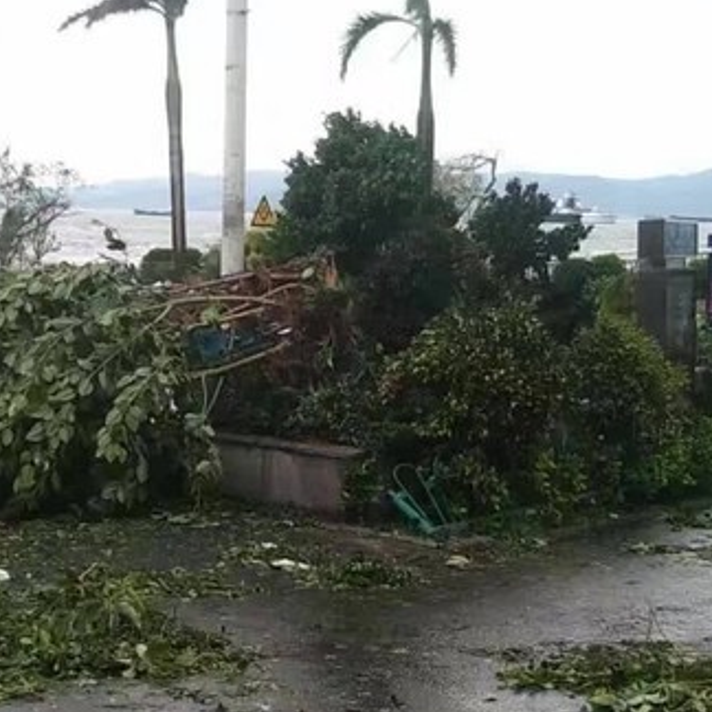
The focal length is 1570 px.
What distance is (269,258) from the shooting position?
14856mm

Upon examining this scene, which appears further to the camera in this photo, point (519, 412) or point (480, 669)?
point (519, 412)

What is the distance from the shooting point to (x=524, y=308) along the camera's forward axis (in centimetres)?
1273

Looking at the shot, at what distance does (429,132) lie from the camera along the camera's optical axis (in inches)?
1576

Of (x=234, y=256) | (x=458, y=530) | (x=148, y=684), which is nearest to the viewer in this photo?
(x=148, y=684)

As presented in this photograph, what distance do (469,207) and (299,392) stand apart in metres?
3.99

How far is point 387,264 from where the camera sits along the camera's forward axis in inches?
529

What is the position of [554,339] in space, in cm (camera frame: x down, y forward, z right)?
(-14, 1379, 173)

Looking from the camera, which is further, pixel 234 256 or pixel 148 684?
pixel 234 256

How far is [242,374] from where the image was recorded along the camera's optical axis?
13.3 meters

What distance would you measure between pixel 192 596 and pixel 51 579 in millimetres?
963

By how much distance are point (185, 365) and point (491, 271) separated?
9.55 ft

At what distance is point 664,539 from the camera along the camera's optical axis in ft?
39.9

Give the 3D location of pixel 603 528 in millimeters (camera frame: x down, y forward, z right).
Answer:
(1391, 12644, 1991)

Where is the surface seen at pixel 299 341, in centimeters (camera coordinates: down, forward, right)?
(-12, 1327, -47)

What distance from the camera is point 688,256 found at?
1699 centimetres

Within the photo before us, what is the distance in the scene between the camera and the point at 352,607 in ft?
30.3

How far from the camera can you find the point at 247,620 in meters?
8.75

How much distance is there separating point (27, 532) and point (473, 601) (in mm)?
3562

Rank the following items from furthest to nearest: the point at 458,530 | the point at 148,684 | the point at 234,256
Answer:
1. the point at 234,256
2. the point at 458,530
3. the point at 148,684

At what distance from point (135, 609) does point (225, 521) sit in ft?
12.7

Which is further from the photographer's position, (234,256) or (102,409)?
(234,256)

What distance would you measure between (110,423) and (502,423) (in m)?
3.03
